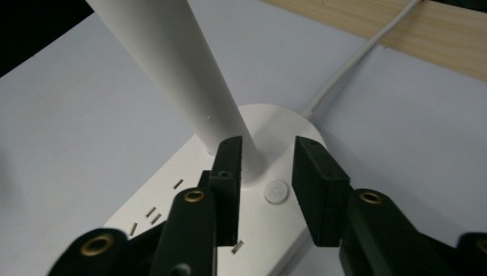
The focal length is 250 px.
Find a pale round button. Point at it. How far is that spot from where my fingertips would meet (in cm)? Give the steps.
Where the fingertips would meet: pixel (262, 152), depth ≈ 11.2 cm
Pale round button: pixel (277, 190), depth ≈ 14.2 cm
Forward = object depth - fingertip depth = 14.2 - 11.2 = 3.0 cm
Right of the fingertips ≈ 1.1 cm
Down from the fingertips ≈ 2.3 cm
Straight-line distance = sqrt(forward^2 + right^2 + down^2) = sqrt(3.0^2 + 1.1^2 + 2.3^2) = 3.9 cm
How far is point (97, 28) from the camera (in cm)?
37.3
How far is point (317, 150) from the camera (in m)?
0.089
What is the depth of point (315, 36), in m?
0.239
